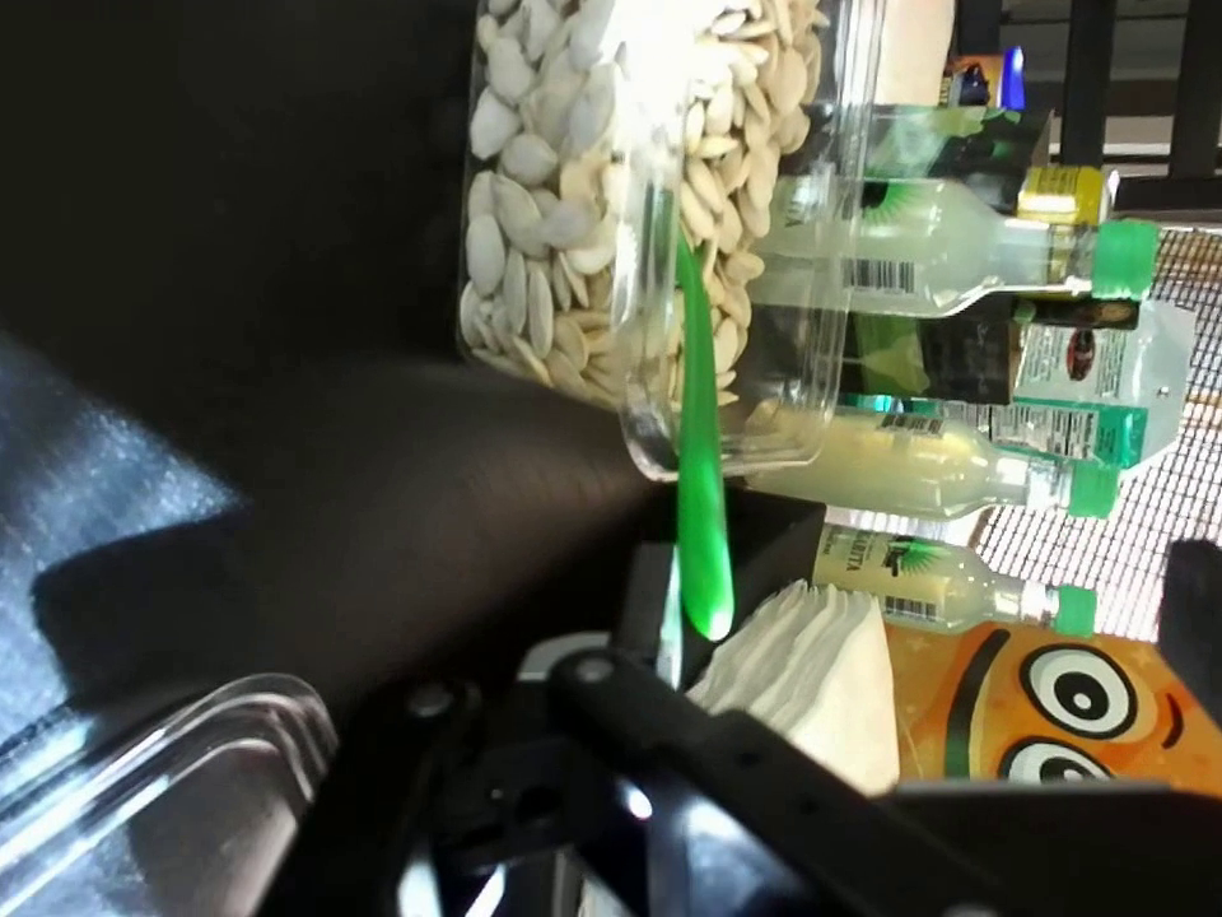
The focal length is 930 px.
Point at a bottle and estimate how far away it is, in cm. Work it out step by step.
Position in the image: (938, 587)
Opposite edges: (946, 632), (964, 547)
Size in pixels = sqrt((964 - 946)^2 + (632 - 547)^2) = 87 px
Real size ≈ 4.4 cm
Depth = focal length * real size / size in pixels = 930 * 4.4 / 87 = 47.0 cm
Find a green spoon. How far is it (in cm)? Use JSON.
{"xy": [700, 494], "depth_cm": 20.0}
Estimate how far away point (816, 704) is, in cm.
33.7
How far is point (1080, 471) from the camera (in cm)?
39.6
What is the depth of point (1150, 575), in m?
1.718
